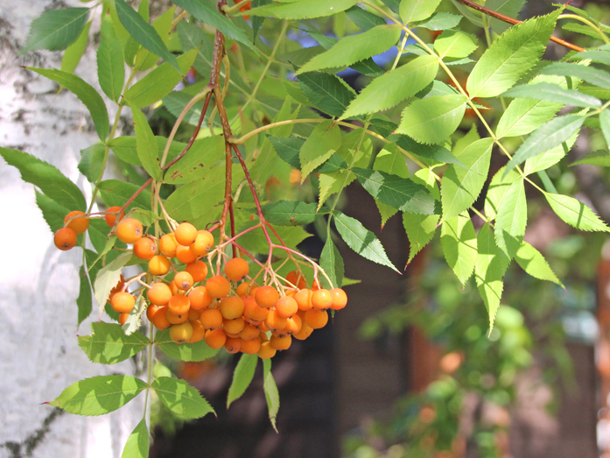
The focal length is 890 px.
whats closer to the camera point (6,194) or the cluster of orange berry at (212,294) the cluster of orange berry at (212,294)
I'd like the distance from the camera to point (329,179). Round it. 14 inches
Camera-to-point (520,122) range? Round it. 13 inches
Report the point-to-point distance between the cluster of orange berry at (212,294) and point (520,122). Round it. 5 inches
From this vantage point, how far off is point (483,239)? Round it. 14 inches
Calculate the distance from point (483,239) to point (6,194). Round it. 9 inches
